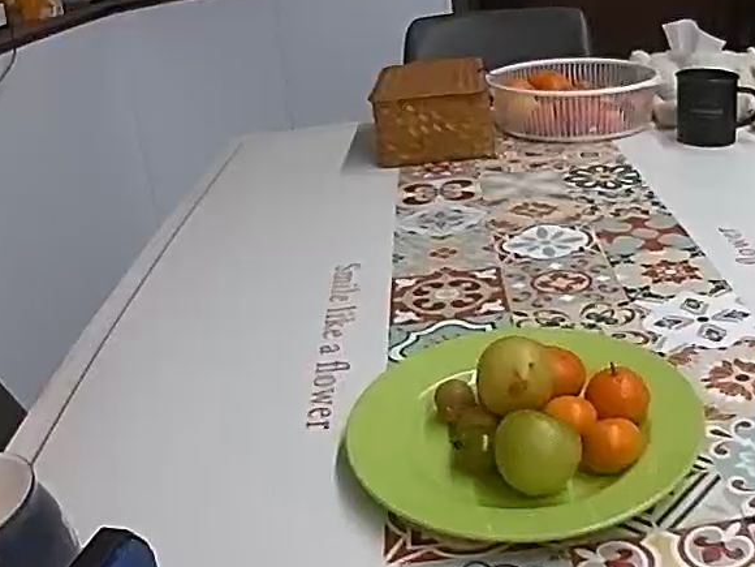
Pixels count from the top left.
Query: Would turning the camera right swing it toward or away from the fruit @ (535, 449)?
1. toward
2. away from
Result: 1.
Query: Explaining to a person looking back at the camera: is the fruit @ (535, 449) on their right or left relative to the black mug @ (708, 95)?
1. right
2. left
Result: 1.
